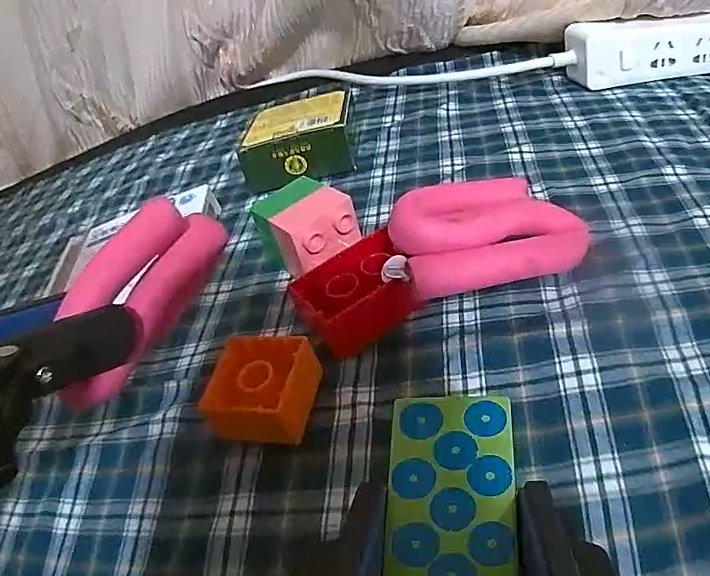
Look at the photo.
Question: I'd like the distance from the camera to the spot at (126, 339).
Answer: I'd estimate 15.6 centimetres.

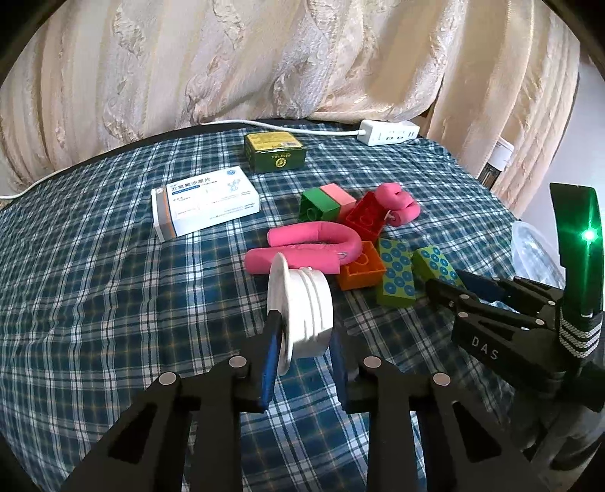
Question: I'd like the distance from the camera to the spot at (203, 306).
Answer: I'd estimate 15.0 centimetres.

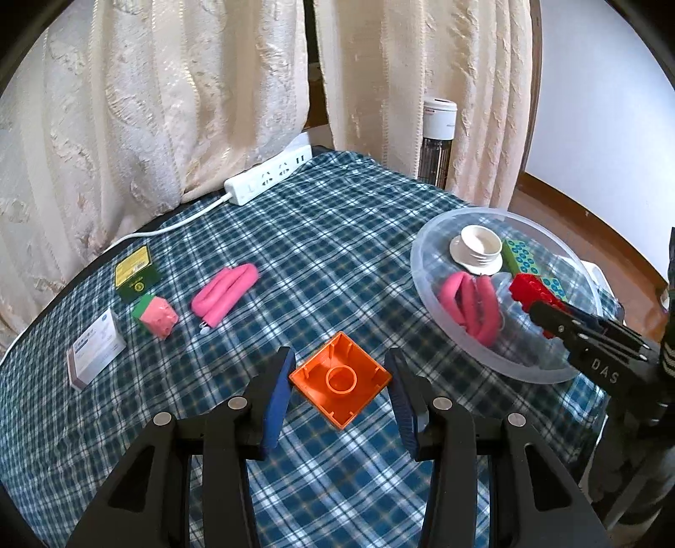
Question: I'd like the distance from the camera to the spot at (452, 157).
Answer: I'd estimate 75.6 centimetres.

